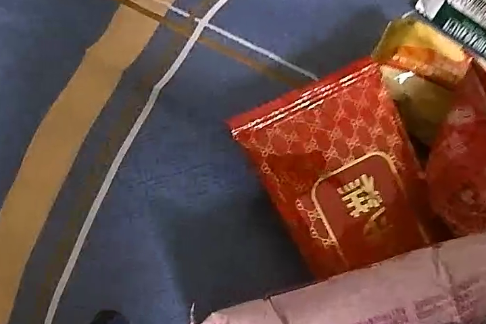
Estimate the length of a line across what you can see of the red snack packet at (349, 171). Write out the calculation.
True span ≈ 5.5 cm
Edge pixels: (274, 204), (411, 145)
Apparent span = √((411 − 274)² + (204 − 145)²) = 149 px
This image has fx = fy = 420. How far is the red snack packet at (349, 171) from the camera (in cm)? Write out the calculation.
Distance = focal length × true span / apparent span = 420 × 5.5 / 149 = 15.5 cm
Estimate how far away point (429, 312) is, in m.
0.109
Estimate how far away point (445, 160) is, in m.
0.130
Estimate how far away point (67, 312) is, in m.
0.146
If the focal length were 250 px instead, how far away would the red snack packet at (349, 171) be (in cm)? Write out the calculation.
Distance = focal length × true span / apparent span = 250 × 5.5 / 149 = 9.2 cm
